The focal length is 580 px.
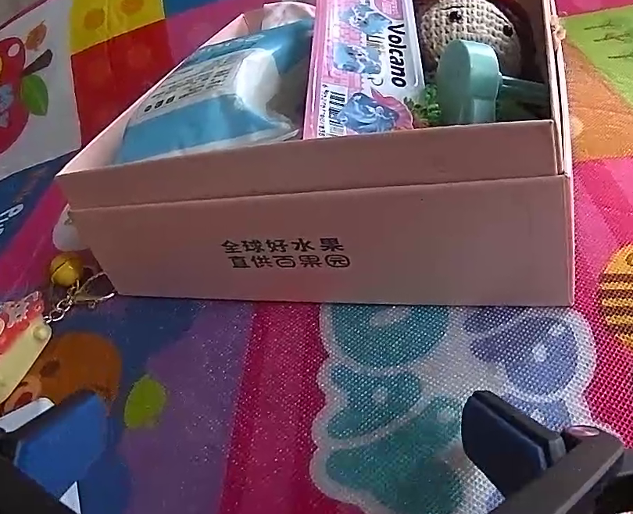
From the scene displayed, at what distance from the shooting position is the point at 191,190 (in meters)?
0.205

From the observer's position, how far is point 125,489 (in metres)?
0.177

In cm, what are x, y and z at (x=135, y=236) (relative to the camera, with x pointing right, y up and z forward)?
(-7.4, 0.9, 23.1)

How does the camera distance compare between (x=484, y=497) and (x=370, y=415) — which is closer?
(x=484, y=497)

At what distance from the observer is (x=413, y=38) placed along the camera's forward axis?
0.767 ft

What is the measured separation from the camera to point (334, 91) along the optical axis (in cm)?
20.5

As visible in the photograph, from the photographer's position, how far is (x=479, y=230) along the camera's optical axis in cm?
17.3

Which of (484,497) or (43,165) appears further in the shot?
(43,165)

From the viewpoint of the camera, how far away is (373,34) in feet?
0.757

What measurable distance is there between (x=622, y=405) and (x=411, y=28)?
174 mm

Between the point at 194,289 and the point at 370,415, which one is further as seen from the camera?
the point at 194,289

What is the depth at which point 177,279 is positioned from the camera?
0.241 m

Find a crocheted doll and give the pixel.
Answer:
(470, 32)

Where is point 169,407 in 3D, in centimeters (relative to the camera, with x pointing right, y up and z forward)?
(-5.3, -5.5, 20.2)

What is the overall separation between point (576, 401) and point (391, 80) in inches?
5.24

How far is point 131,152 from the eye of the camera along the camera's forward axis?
22.7cm

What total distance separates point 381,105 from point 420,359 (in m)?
0.091

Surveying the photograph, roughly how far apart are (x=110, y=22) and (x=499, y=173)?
427mm
